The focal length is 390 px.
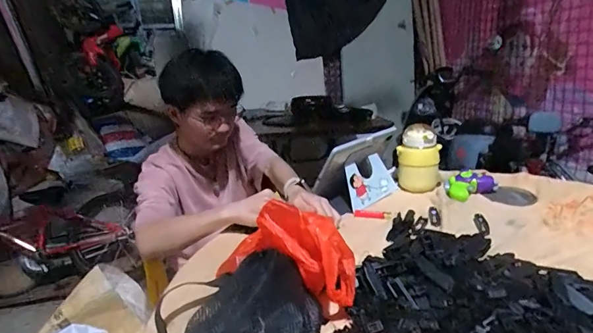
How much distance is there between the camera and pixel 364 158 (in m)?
0.967

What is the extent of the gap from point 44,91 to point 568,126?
8.828ft

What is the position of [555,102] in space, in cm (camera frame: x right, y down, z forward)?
(143.7, -35.7, 216.9)

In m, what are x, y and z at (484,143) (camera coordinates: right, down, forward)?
(1.080, -0.134, 2.240)

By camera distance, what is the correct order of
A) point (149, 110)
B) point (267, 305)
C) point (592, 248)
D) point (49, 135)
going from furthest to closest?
point (149, 110) > point (49, 135) > point (592, 248) > point (267, 305)

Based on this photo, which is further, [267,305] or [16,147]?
[16,147]

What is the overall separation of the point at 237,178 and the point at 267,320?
2.335ft

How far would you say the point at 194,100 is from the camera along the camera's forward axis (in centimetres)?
92.5

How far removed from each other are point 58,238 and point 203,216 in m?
1.320

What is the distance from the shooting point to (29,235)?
1.703 m

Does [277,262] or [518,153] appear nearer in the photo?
[277,262]

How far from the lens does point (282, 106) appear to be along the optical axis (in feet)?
8.682

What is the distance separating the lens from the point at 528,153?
1.985m

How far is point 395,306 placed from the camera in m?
0.533

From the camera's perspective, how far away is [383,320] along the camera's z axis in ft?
1.689

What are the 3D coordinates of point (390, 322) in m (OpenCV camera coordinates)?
(0.123, 0.204, 0.510)

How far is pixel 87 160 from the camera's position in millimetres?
1924

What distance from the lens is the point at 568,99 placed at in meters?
2.100

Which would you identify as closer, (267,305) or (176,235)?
(267,305)

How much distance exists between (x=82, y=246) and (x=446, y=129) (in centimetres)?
234.2

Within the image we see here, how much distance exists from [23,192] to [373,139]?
1.629 meters

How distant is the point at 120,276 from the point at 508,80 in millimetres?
2548

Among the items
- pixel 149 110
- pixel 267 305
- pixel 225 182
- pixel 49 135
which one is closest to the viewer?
pixel 267 305
